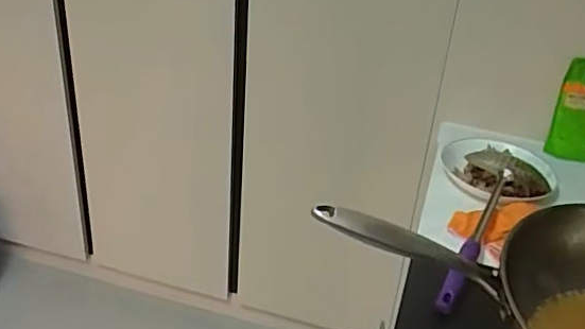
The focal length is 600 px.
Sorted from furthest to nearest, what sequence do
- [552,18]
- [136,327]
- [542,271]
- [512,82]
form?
[136,327] > [512,82] > [552,18] > [542,271]

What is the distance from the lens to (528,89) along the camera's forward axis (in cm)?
115.7

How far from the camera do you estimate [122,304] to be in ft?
5.988

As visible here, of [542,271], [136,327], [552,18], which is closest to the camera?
[542,271]

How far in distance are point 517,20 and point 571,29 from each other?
0.106 metres

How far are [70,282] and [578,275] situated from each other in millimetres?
1746

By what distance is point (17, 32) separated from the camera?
108.9cm

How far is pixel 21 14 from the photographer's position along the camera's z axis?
105.1 centimetres

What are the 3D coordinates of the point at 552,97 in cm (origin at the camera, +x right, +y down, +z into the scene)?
(51.5, -13.3, 116.0)

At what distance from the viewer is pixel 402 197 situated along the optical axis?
119.2 cm

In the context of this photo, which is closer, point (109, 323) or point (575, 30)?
point (575, 30)

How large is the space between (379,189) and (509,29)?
37.5 cm

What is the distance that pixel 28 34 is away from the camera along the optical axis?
3.536 feet

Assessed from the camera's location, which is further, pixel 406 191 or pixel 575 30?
pixel 406 191

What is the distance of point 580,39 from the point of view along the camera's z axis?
1.046 m

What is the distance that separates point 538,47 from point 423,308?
542 millimetres

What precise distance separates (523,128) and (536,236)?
1.973 feet

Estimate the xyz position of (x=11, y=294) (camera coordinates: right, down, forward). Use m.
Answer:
(-0.880, 0.406, 1.917)

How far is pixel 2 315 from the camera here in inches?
69.38

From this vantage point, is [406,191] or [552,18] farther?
[406,191]

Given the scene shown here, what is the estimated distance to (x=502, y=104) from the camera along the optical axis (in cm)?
120.0

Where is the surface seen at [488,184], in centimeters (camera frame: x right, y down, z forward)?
(33.4, 3.3, 100.7)

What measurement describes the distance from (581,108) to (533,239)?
0.540 metres
